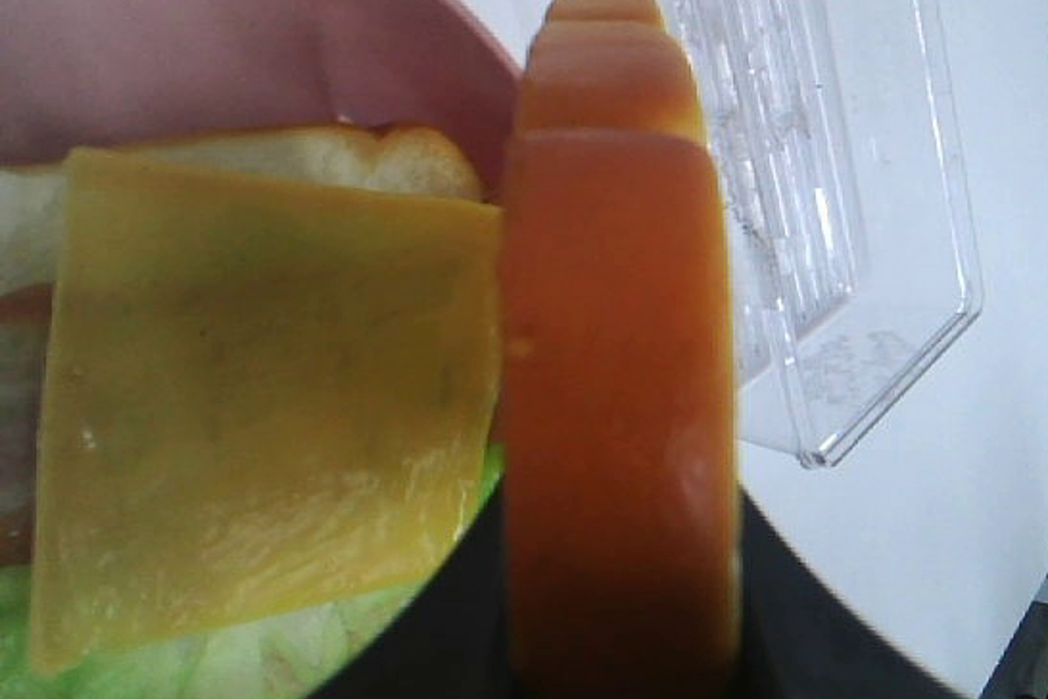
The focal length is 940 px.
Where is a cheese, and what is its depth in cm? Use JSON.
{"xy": [275, 354], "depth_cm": 17.0}
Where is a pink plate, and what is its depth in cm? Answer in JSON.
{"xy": [181, 0], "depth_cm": 18.2}
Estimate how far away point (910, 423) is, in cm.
44.6
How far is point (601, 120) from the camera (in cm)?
8.2
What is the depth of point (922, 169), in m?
0.369
